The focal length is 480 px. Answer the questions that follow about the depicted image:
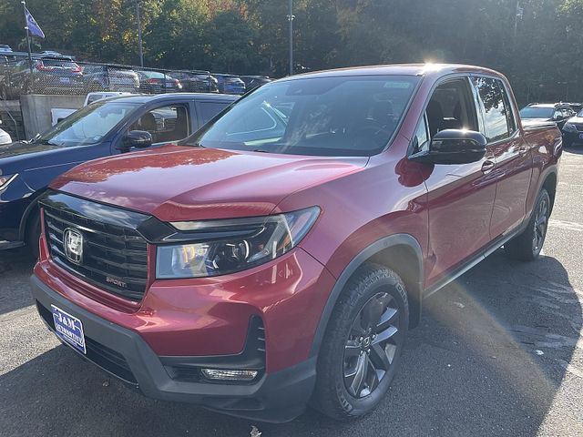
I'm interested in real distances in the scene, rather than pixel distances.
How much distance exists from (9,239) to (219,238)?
3392 mm

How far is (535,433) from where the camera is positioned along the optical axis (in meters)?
2.49

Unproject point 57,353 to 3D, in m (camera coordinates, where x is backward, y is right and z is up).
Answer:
(-3.21, -1.58, -0.91)

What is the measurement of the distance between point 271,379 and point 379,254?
94 cm

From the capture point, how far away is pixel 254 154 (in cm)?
287

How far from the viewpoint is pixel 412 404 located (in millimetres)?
2717

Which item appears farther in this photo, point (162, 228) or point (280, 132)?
point (280, 132)

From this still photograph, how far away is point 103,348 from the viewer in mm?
2166

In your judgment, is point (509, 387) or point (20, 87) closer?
point (509, 387)

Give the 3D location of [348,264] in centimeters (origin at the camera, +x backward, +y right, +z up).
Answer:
(-221, 26, -21)

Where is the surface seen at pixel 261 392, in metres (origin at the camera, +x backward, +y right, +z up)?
(-1.97, -0.12, -0.72)

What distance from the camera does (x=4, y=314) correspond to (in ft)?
12.6

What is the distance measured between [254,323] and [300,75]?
264 cm

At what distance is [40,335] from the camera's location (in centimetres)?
347

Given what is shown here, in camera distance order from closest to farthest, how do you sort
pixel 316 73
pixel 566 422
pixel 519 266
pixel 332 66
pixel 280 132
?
1. pixel 566 422
2. pixel 280 132
3. pixel 316 73
4. pixel 519 266
5. pixel 332 66

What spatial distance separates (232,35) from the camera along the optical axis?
43.0 metres

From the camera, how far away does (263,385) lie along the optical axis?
6.46 feet

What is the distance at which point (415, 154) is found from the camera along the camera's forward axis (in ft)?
9.21

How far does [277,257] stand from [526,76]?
3928cm

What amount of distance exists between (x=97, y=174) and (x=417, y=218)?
1789 millimetres

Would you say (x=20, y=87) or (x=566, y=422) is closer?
(x=566, y=422)

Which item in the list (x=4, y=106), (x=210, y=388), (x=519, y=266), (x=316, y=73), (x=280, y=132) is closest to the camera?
(x=210, y=388)

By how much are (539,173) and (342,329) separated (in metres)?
3.41
